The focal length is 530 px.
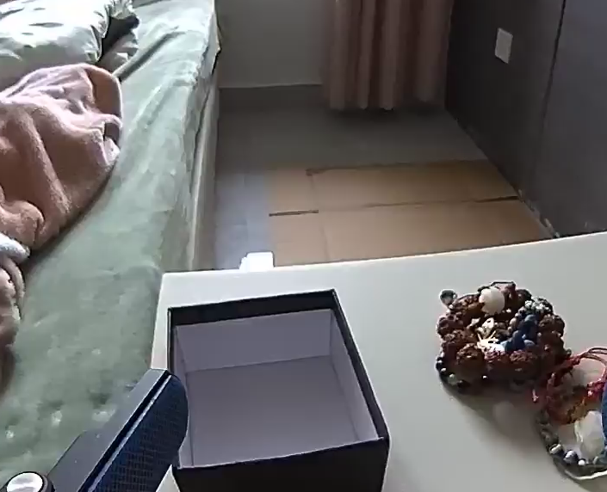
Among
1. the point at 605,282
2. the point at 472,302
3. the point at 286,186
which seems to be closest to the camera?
the point at 472,302

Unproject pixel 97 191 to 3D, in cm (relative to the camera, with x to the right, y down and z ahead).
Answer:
(-21.8, -5.5, 52.7)

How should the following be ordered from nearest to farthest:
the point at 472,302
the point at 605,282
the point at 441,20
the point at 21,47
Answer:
the point at 472,302 < the point at 605,282 < the point at 21,47 < the point at 441,20

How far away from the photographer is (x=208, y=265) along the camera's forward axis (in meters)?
0.898

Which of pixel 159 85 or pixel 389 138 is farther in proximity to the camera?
pixel 389 138

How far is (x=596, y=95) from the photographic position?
953 millimetres

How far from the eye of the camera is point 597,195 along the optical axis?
0.996m

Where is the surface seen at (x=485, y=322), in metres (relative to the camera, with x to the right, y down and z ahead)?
(0.125, 0.054, 0.352)

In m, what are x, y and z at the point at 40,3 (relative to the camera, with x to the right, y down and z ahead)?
(-0.553, -0.472, 0.901)

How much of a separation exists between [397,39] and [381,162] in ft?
1.403

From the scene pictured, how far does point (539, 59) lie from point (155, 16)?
3.246 feet

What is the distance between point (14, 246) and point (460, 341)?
358 millimetres

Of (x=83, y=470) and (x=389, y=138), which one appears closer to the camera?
(x=83, y=470)

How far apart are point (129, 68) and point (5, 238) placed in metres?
0.574

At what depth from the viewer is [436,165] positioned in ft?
4.928

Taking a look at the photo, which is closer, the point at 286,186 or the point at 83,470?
the point at 83,470

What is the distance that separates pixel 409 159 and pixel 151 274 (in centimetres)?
122.0

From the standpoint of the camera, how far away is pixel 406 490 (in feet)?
0.870

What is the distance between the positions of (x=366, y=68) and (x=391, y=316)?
1.411m

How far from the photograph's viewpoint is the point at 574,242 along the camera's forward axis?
444mm

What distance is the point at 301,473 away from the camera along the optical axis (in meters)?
0.234

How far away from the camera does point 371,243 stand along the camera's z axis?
1.199 m

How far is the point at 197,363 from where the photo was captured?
33.3 centimetres
